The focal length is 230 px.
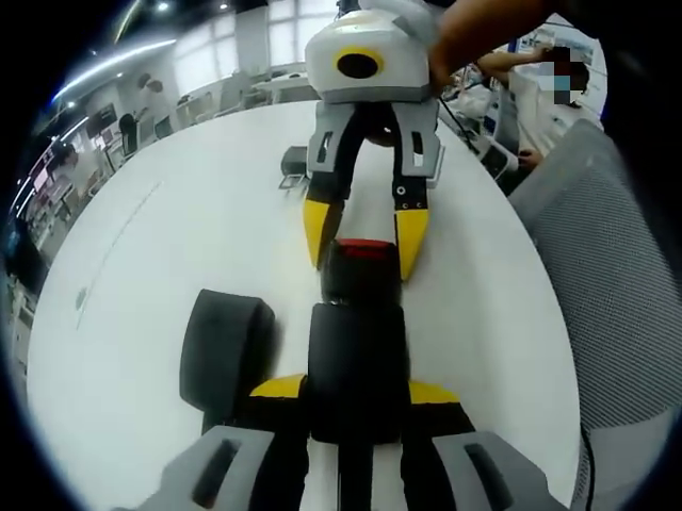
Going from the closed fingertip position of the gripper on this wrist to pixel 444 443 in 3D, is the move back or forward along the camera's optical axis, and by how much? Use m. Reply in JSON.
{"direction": "back", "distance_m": 0.062}

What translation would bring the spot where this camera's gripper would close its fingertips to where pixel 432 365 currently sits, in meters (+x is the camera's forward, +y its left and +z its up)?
(0.015, -0.048, 0.001)

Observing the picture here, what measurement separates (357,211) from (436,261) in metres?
0.088

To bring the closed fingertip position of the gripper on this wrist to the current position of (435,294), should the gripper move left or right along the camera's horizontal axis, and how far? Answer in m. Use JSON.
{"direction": "right", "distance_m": 0.060}

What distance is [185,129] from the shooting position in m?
0.496

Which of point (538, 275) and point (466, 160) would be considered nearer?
point (538, 275)

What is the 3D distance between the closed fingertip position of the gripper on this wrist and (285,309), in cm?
7.0

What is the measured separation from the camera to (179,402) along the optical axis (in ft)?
0.340

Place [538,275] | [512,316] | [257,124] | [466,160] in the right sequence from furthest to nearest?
[257,124] > [466,160] > [538,275] > [512,316]

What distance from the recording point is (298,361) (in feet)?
0.429

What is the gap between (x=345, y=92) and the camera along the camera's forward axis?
12.4cm

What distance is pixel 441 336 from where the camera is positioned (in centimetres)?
14.2

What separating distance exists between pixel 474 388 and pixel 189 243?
27.6cm

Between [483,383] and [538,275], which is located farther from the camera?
[538,275]

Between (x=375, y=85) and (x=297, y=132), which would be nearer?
(x=375, y=85)

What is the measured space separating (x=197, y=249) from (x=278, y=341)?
0.128m

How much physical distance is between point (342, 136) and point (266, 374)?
0.574ft

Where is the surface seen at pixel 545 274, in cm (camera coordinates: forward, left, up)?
(17.8, -20.9, 0.2)

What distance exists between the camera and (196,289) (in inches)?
6.15

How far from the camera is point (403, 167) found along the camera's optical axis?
0.139 m

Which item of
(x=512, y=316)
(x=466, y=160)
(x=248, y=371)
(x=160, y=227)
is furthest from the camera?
(x=466, y=160)

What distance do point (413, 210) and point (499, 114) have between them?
96.1 centimetres

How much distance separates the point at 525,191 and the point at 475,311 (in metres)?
0.222

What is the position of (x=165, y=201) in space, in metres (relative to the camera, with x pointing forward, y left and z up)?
(0.233, 0.267, 0.107)

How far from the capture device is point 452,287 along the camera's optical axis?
0.542 ft

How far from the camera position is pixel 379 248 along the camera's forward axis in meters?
0.146

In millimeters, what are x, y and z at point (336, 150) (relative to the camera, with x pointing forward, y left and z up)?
(152, 11, 95)
